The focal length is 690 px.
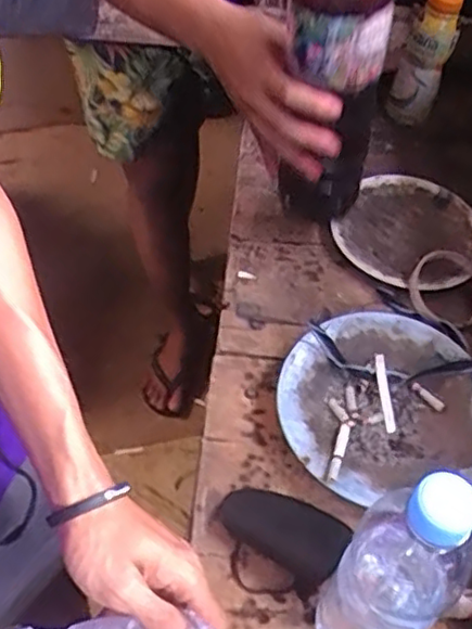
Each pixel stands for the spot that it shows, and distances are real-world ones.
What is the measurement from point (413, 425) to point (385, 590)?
0.681 feet

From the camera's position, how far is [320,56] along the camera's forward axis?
1.800ft

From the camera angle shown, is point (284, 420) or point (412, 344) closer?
point (284, 420)

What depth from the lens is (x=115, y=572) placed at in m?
0.429

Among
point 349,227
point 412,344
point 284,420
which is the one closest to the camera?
point 284,420

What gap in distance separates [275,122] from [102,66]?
0.592 metres

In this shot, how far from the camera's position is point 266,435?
611 millimetres

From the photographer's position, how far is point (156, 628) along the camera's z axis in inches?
17.03

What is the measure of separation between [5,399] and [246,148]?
1.536 feet

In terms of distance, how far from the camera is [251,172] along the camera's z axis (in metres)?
0.790

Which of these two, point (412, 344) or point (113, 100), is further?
point (113, 100)

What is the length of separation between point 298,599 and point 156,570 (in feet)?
0.461

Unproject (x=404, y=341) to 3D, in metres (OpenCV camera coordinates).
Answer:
(0.161, 0.025, 0.654)

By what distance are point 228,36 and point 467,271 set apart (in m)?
0.331

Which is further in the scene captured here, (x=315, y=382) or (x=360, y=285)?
(x=360, y=285)

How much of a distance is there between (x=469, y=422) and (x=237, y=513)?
22.4 centimetres

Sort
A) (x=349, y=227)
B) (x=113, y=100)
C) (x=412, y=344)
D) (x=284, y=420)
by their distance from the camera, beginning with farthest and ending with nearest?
1. (x=113, y=100)
2. (x=349, y=227)
3. (x=412, y=344)
4. (x=284, y=420)

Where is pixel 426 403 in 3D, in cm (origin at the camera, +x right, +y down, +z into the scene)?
(17.5, 8.2, 62.8)

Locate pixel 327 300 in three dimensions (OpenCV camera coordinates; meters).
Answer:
(0.093, -0.014, 0.700)

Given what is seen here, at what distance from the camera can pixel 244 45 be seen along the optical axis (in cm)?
60.4

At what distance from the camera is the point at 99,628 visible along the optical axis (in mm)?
440

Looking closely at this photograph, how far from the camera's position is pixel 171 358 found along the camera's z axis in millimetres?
1553

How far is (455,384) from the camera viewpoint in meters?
0.625
